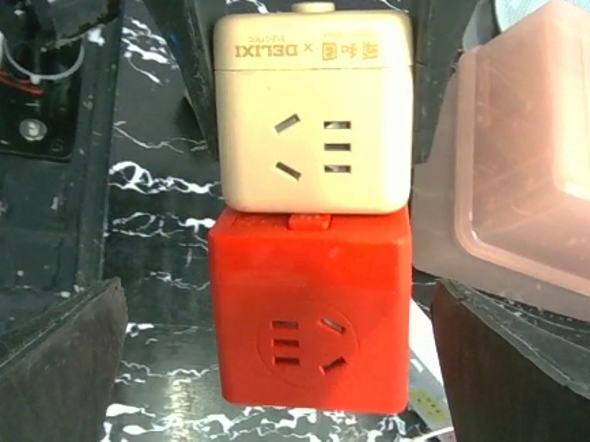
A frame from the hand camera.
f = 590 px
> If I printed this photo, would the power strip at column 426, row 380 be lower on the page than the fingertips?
Yes.
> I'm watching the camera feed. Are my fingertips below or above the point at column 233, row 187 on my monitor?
The fingertips appear below the point at column 233, row 187 in the picture.
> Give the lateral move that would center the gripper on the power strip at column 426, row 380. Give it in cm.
My estimate is 12.1 centimetres to the right.
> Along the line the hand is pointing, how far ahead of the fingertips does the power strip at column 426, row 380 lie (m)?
Approx. 0.125 metres.
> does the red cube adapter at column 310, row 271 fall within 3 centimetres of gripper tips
Yes.
